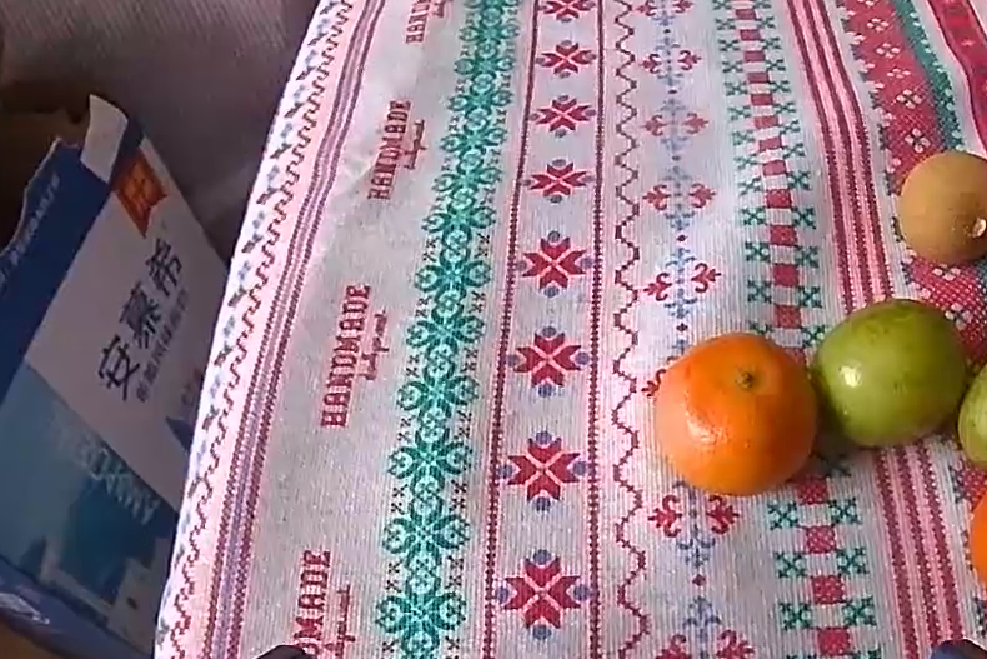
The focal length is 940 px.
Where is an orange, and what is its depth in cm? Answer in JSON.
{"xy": [734, 408], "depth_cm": 18.0}
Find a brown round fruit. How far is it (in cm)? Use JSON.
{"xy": [955, 205], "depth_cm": 20.9}
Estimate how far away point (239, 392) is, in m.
0.217
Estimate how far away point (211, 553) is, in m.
0.195
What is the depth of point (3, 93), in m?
0.407
